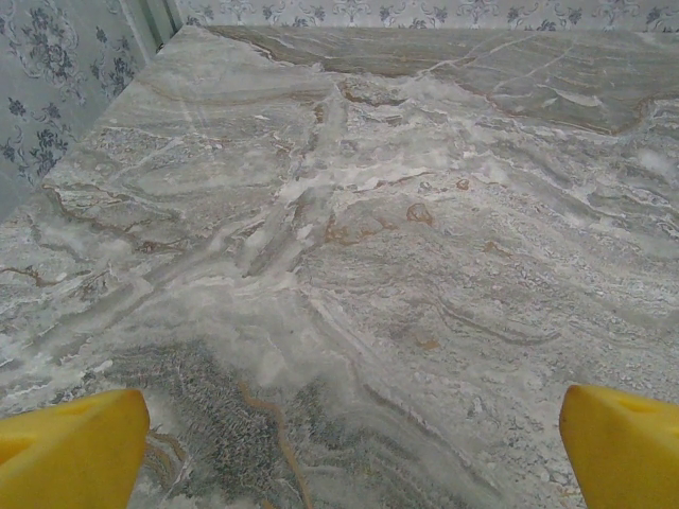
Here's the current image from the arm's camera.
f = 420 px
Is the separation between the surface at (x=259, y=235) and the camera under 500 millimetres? yep
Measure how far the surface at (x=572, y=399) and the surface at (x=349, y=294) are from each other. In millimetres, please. About 115 millimetres.
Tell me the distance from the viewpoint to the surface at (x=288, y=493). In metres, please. Depth: 0.143 metres.
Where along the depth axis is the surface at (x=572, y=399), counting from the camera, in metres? 0.088 metres.
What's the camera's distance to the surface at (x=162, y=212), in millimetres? Around 234 millimetres.
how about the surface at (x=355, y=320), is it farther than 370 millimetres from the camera nope
